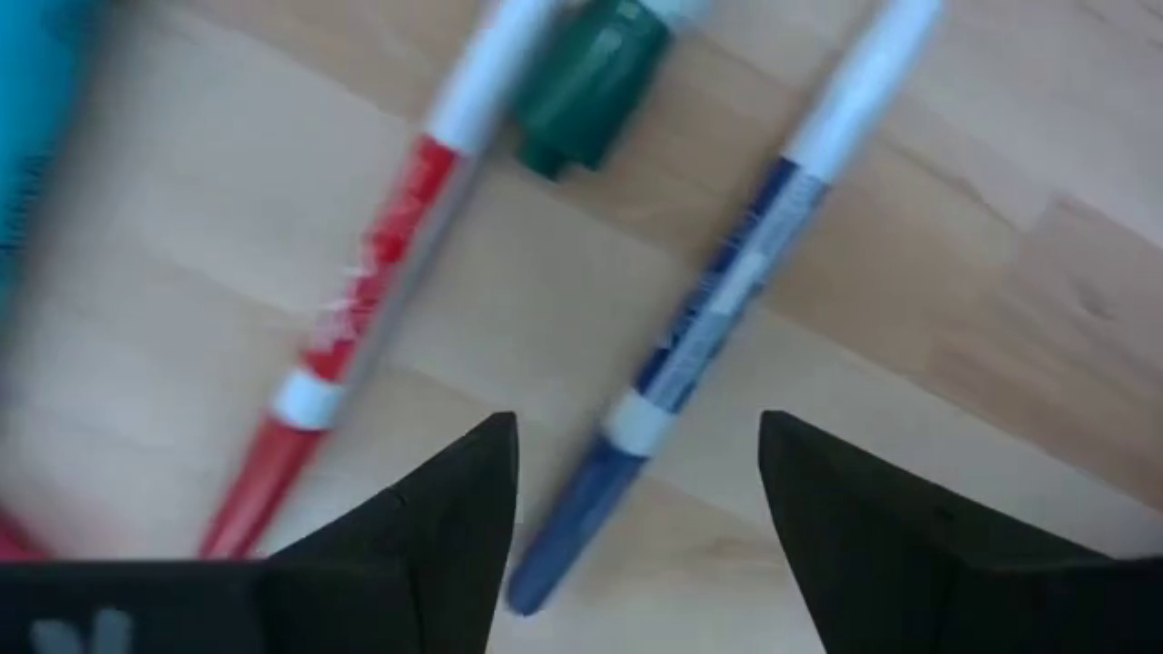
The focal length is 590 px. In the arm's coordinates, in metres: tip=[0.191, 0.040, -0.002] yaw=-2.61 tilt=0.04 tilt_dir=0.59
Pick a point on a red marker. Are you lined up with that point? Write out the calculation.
Red marker: at (355, 346)
Going straight down, the gripper lands at: (639, 419)
Offset right in the picture ≈ -0.053 m
Offset up in the picture ≈ 0.014 m
Picture right, in the arm's axes = (cos(yaw), sin(yaw)) = (cos(-2.61), sin(-2.61)) = (-0.862, -0.507)
Picture up, in the arm's axes = (-sin(yaw), cos(yaw)) = (0.507, -0.862)
Move = offset right × picture right + offset up × picture up = -0.053 × (-0.862, -0.507) + 0.014 × (0.507, -0.862) = (0.053, 0.015) m
Goal = tip + move = (0.191, 0.040) + (0.053, 0.015) = (0.244, 0.055) m
Length of the move = √(0.053² + 0.015²) = 0.055 m
Lined up (within 0.02 m)? 0.055 ≥ 0.02, so no
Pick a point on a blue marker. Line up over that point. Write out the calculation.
Blue marker: at (727, 309)
Going straight down, the gripper lands at: (639, 419)
Offset right in the picture ≈ 0.015 m
Offset up in the picture ≈ 0.022 m
Picture right, in the arm's axes = (cos(yaw), sin(yaw)) = (cos(-2.61), sin(-2.61)) = (-0.862, -0.507)
Picture up, in the arm's axes = (-sin(yaw), cos(yaw)) = (0.507, -0.862)
Move = offset right × picture right + offset up × picture up = 0.015 × (-0.862, -0.507) + 0.022 × (0.507, -0.862) = (-0.002, -0.027) m
Goal = tip + move = (0.191, 0.040) + (-0.002, -0.027) = (0.189, 0.013) m
Length of the move = √((-0.002)² + (-0.027)²) = 0.027 m
Lined up before the move (within 0.02 m)? 0.027 ≥ 0.02, so no
